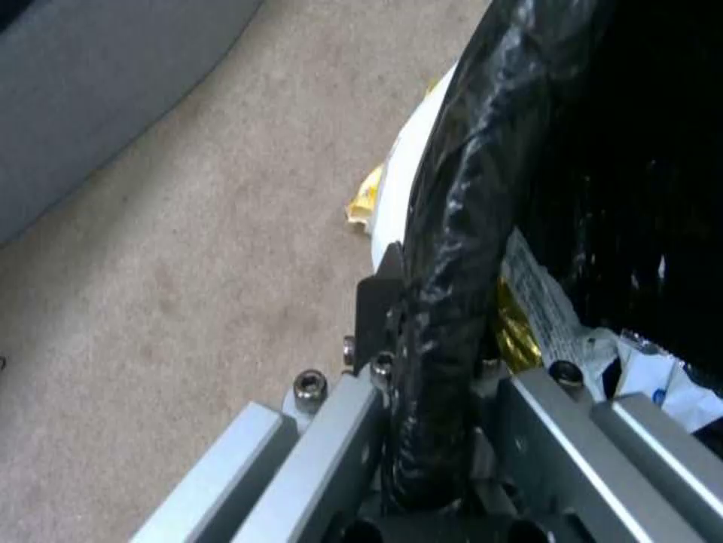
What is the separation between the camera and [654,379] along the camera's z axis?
213 mm

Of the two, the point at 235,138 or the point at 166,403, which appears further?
the point at 235,138

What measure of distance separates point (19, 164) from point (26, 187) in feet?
0.106

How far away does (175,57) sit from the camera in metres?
0.562

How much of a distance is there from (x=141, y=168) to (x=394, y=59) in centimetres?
41.8

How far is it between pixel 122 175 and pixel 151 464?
33.9 centimetres

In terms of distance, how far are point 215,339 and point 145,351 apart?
9.3cm

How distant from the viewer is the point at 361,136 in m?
0.546

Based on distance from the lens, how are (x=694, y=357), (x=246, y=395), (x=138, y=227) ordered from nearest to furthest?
(x=694, y=357)
(x=246, y=395)
(x=138, y=227)

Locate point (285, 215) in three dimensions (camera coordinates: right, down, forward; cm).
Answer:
(-10.4, -6.2, 51.3)

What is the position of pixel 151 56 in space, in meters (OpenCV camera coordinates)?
(-0.307, -0.239, 0.535)

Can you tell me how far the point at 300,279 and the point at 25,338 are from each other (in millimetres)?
377

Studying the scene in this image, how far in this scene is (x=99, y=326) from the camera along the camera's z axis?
48.4cm

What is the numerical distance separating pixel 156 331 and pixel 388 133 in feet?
1.244

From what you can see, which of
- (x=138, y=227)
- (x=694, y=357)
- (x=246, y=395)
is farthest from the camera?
(x=138, y=227)

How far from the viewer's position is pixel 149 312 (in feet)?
1.588

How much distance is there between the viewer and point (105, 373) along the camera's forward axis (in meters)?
0.462

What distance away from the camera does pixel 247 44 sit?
0.637 m

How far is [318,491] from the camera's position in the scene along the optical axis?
66 mm

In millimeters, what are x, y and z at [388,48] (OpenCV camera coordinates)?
(46, -277, 601)

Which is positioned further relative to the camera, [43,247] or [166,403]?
[43,247]

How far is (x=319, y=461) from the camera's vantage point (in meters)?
0.072

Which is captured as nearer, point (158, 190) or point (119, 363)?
point (119, 363)
